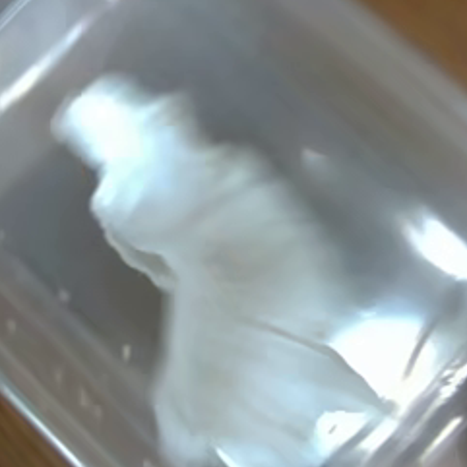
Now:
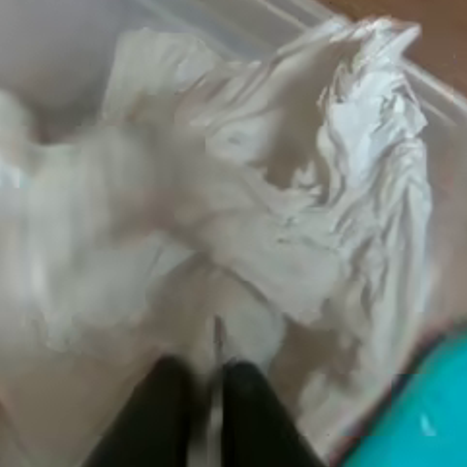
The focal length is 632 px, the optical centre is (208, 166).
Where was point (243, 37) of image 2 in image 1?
[370, 124]
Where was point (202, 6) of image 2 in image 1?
[333, 85]
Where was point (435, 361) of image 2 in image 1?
out of view
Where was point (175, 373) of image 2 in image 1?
on the gripper
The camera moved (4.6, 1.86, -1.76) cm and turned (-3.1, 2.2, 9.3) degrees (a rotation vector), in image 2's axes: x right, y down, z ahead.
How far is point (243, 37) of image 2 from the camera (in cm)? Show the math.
Match in image 1: (370, 124)
Lens distortion: small
Without the rotation = (370, 124) rotated by (3.1, -2.2, -9.3) degrees = (334, 66)
Parallax in x = 334 - 243 = 91 px
Pixels from centre = 334 - 208 = 126 px
Depth = (focal length * move right - pixels from centre * move ahead) / parallax = (632 * 4.6 - 126 * (-1.76)) / 91 = (2907.2 - (-221.76)) / 91 = 3128.96 / 91 = 34.4 cm
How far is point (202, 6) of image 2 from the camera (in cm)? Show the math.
Match in image 1: (333, 85)
Lens distortion: small
Without the rotation = (333, 85) rotated by (3.1, -2.2, -9.3) degrees = (292, 33)
Parallax in x = 292 - 202 = 90 px
Pixels from centre = 292 - 208 = 84 px
Depth = (focal length * move right - pixels from centre * move ahead) / parallax = (632 * 4.6 - 84 * (-1.76)) / 90 = (2907.2 - (-147.84)) / 90 = 3055.04 / 90 = 33.9 cm
